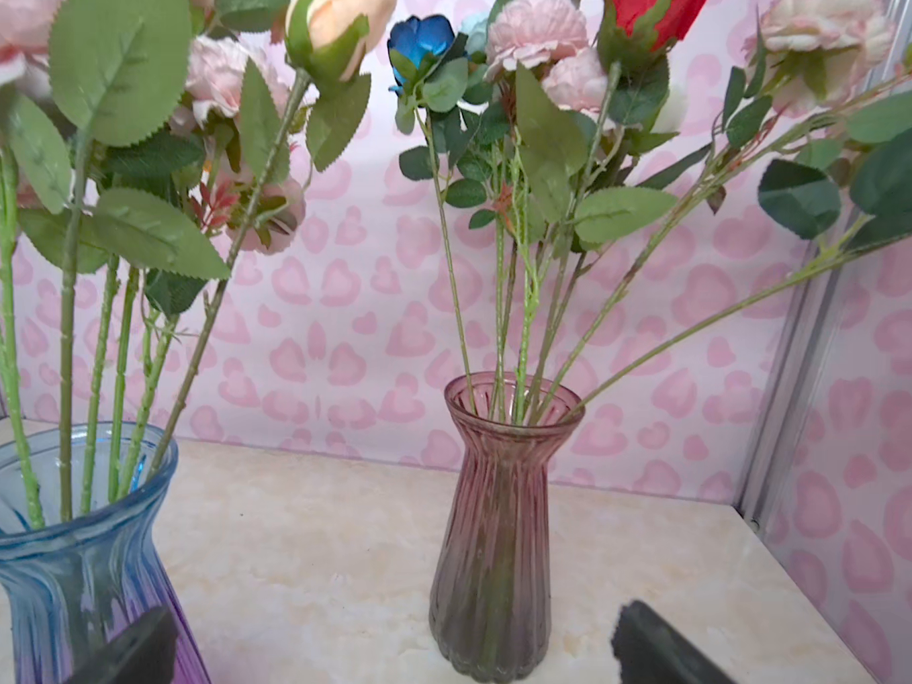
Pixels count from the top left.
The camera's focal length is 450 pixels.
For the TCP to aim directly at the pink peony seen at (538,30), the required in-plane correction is 0.106 m to the right and 0.146 m up.
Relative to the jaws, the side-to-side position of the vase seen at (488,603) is 0.075 m to the right.
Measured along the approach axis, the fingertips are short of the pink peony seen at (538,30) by 0.319 m.
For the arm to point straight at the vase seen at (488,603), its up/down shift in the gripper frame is 0.209 m down.
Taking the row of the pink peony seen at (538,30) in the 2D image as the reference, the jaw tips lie below it.
